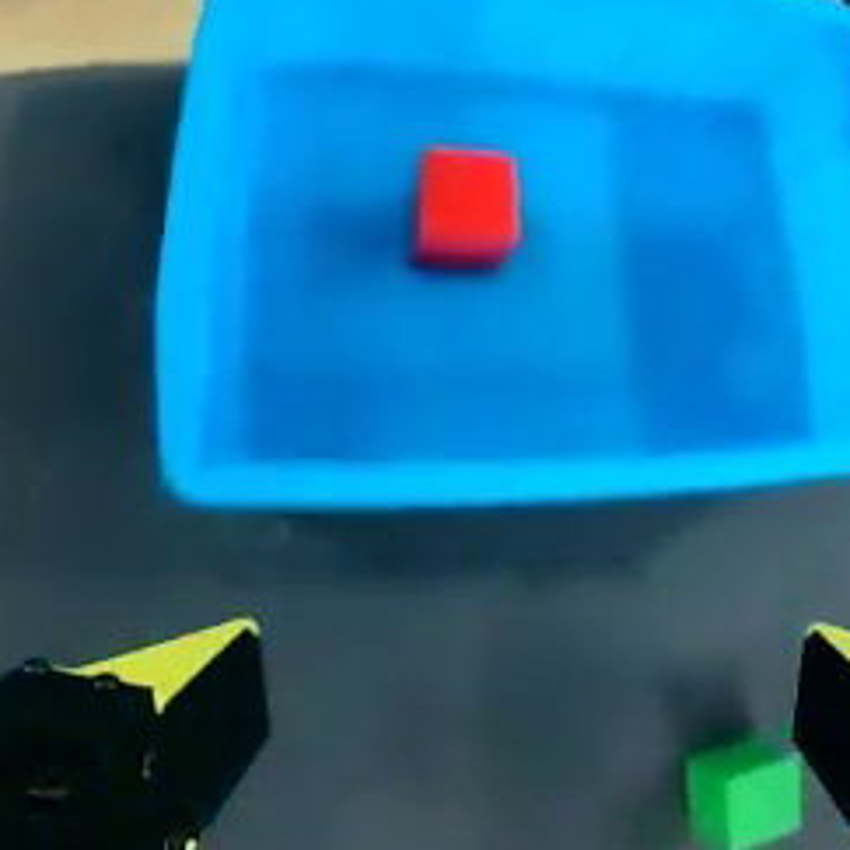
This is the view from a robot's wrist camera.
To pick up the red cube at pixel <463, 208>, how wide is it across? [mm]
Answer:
I'd put it at 32 mm.
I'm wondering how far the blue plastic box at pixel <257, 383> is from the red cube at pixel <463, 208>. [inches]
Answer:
Just about 3.3 in.
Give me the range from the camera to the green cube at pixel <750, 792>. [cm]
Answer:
Approximately 20.5 cm.
